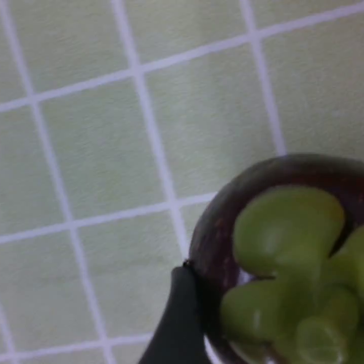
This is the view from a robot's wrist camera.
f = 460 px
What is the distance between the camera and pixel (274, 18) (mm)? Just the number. 150
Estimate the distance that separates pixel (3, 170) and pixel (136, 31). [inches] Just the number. 2.7
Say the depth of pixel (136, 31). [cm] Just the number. 15.5
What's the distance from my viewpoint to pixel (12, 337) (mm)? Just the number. 173
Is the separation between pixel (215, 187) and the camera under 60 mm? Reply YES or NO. NO
